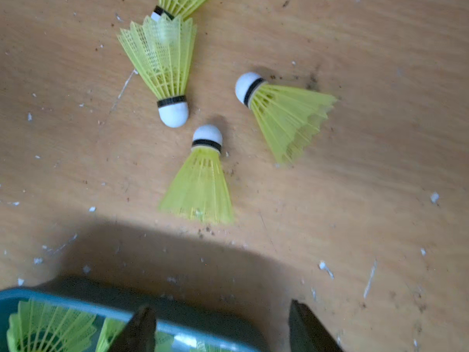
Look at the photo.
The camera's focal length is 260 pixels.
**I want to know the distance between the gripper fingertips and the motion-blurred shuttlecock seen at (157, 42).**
20.2 centimetres

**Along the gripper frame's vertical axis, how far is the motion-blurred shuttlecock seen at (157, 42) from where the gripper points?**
8.0 centimetres up

